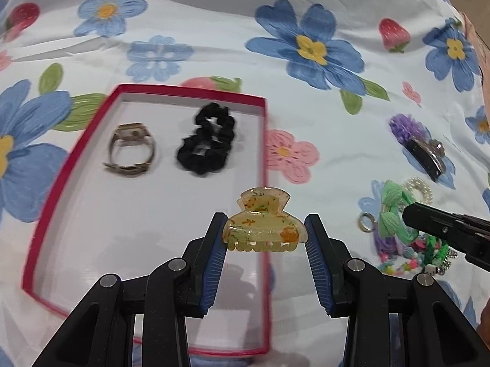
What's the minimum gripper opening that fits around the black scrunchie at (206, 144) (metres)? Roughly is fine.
To fit around the black scrunchie at (206, 144), the fingers should spread 0.05 metres.
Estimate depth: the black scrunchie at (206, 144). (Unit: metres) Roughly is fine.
In this image, the depth of the black scrunchie at (206, 144) is roughly 0.26 metres.
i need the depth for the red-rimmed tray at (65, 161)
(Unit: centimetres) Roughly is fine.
The distance from the camera to the red-rimmed tray at (65, 161) is 18 centimetres.
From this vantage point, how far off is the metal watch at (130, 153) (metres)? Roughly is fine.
The metal watch at (130, 153) lies at roughly 0.24 metres from the camera.
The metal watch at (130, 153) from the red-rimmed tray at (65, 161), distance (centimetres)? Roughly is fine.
Measured point to point, the metal watch at (130, 153) and the red-rimmed tray at (65, 161) are 8 centimetres apart.
